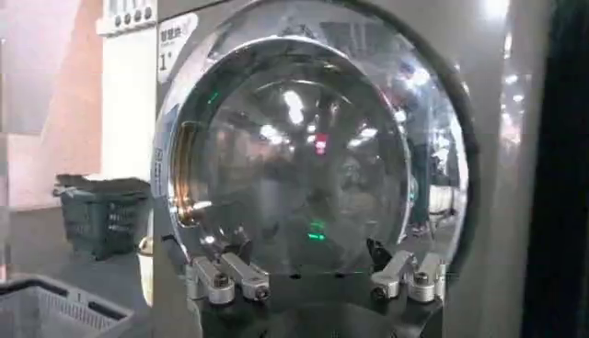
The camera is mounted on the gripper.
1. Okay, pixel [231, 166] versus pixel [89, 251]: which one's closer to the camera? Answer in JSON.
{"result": "pixel [231, 166]"}
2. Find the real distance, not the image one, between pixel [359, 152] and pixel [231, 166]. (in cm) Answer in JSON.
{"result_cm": 24.6}
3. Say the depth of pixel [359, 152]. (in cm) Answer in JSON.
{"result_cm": 45.6}
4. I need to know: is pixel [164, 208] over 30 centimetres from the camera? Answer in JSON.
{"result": true}
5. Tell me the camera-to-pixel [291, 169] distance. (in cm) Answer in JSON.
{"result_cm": 51.4}
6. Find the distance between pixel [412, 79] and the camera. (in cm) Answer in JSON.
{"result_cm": 39.6}
